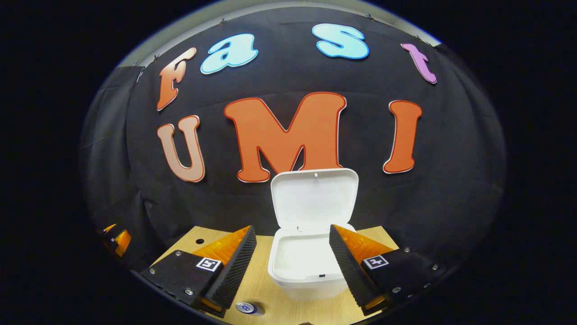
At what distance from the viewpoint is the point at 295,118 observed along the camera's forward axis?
40.0cm

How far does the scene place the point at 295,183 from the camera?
0.313 metres

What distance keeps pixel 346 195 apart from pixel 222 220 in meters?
0.608

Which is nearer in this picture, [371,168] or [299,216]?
[299,216]

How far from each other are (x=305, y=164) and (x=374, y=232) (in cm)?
55.9

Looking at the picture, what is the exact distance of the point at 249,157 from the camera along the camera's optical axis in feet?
1.507

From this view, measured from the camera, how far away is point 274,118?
1.321 ft

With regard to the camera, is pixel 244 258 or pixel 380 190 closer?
pixel 244 258

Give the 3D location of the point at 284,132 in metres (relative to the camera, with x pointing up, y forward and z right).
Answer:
(0.114, 0.417, -0.016)

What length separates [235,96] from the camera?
384mm

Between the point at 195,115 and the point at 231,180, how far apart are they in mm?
306

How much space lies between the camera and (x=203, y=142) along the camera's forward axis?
0.451 m

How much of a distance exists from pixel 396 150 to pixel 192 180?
2.712 ft

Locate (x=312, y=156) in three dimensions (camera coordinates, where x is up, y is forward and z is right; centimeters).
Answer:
(3.6, 44.6, 7.0)

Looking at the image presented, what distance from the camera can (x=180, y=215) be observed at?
0.620 meters

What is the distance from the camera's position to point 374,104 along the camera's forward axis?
0.363 m

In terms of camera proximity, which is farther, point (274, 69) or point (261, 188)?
point (261, 188)

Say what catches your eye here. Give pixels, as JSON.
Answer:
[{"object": "pop can", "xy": [249, 308]}, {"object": "white plastic garbage bin", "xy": [306, 271]}]
